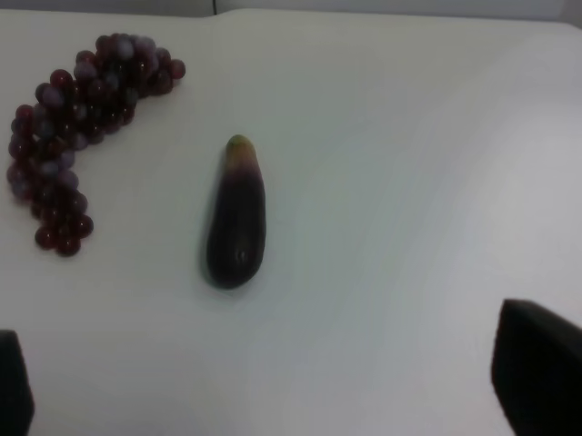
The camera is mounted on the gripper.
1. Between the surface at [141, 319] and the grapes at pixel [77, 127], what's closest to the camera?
surface at [141, 319]
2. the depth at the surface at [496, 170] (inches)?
19.8
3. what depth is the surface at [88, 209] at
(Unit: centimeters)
46.5
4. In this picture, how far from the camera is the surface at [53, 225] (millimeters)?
432
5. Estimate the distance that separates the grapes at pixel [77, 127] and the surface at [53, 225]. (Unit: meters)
0.096
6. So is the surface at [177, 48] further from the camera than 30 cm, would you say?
yes
